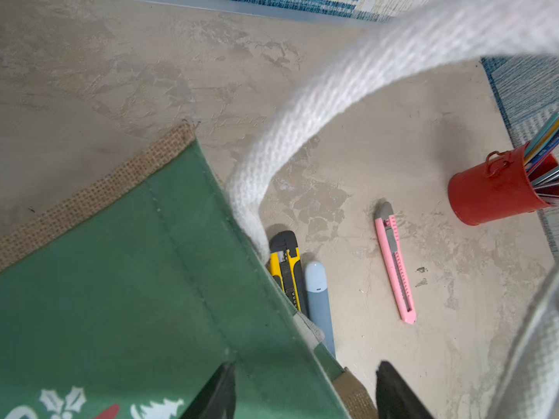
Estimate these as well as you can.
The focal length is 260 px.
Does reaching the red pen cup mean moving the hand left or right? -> The lateral correction needed for the red pen cup is to the right.
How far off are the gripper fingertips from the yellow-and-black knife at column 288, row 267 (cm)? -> Right now, the yellow-and-black knife at column 288, row 267 is 20.8 cm from the gripper tips.
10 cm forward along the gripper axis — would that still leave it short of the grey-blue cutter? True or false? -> true
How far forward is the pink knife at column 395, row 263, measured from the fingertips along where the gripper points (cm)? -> Depth-wise, along the approach, the pink knife at column 395, row 263 lies in front of the fingers by 24.5 cm.
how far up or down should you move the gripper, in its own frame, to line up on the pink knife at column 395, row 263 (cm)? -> The up/down offset of the pink knife at column 395, row 263 from the tool axis, in the end effector's frame, is 12.4 cm down.
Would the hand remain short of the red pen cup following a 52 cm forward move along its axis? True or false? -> false
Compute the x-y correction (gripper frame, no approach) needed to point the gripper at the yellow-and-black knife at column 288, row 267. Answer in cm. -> The sideways and vertical offset from the gripper's axis to the yellow-and-black knife at column 288, row 267 is 2.2 cm to the left and 8.9 cm down.
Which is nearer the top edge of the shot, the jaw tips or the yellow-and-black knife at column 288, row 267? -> The yellow-and-black knife at column 288, row 267 is closer to the top edge than the jaw tips.
